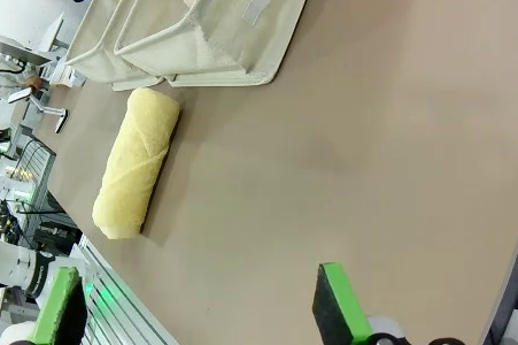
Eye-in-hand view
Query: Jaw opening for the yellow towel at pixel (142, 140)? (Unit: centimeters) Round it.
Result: 8 cm
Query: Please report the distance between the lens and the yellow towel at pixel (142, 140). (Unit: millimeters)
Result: 591 mm
